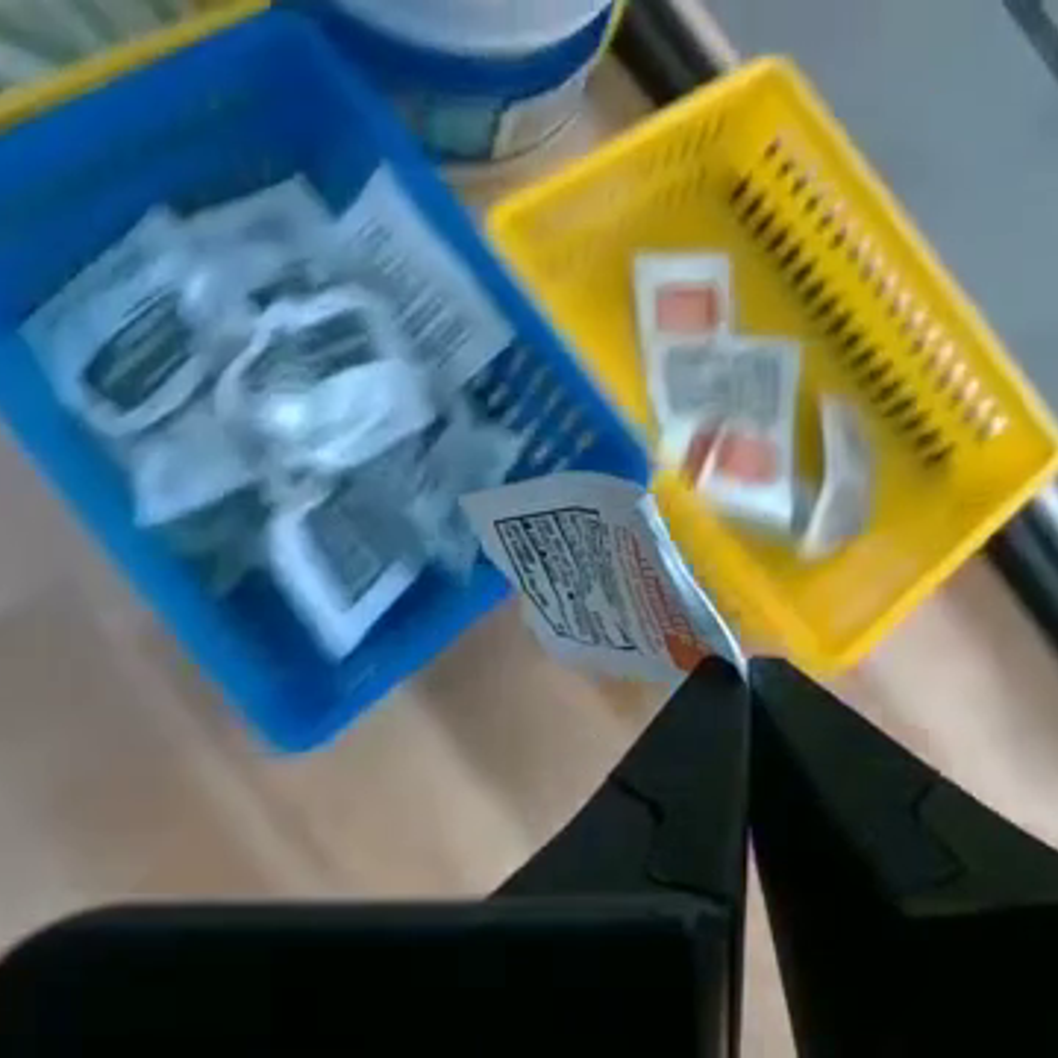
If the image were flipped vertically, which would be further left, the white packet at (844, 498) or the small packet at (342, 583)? the small packet
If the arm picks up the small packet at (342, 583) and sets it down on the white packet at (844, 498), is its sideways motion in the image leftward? no
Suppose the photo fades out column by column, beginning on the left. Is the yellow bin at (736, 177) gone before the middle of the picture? no
